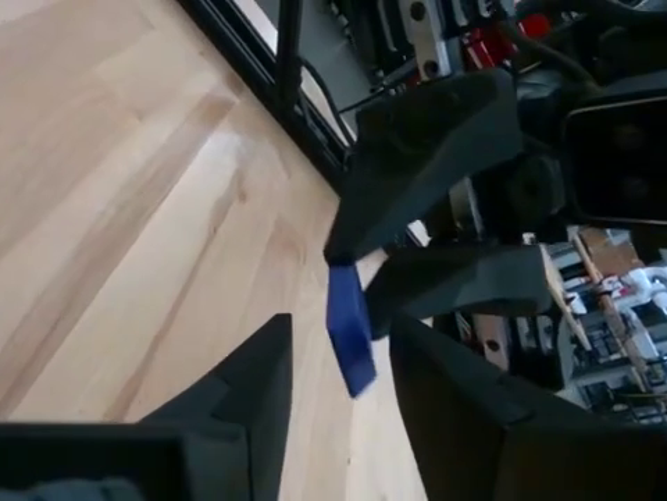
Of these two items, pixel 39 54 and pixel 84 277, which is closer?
pixel 84 277

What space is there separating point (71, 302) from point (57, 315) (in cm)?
1.0

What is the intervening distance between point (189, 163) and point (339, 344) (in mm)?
282

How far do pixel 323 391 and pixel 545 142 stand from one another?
26.0cm

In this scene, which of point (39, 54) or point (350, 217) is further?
point (39, 54)

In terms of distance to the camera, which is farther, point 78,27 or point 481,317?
point 78,27

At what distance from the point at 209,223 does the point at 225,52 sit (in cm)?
22.3

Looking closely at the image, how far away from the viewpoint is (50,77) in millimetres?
267

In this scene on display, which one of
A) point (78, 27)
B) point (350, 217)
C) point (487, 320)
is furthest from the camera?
point (78, 27)

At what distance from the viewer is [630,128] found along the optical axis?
6.39 inches

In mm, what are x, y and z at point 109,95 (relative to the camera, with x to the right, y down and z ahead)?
(-157, -109, 303)

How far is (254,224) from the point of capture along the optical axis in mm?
385

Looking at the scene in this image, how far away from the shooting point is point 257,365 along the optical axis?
7.6 centimetres

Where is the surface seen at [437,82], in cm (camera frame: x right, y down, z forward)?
(3.5, -5.7, 15.6)

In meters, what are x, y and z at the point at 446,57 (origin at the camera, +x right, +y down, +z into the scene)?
(0.041, -0.071, 0.169)

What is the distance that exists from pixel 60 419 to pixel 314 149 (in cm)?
39.2

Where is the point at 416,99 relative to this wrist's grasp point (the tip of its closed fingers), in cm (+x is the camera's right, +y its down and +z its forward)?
(2.7, -7.2, 5.2)

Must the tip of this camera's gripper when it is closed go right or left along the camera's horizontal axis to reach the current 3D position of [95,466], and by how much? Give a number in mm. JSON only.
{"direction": "left", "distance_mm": 21}

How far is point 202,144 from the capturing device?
370 millimetres

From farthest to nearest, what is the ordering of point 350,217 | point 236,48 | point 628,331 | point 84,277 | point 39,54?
point 628,331, point 236,48, point 39,54, point 84,277, point 350,217

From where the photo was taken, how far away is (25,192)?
8.82 inches

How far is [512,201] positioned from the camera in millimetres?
183

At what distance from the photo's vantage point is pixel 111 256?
0.828 feet

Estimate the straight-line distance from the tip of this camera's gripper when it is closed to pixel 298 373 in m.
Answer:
0.26

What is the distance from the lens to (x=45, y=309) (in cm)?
20.9

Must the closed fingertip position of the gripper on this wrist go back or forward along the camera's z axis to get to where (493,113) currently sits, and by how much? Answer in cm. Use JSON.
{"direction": "forward", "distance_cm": 3.8}

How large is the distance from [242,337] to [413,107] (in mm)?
211
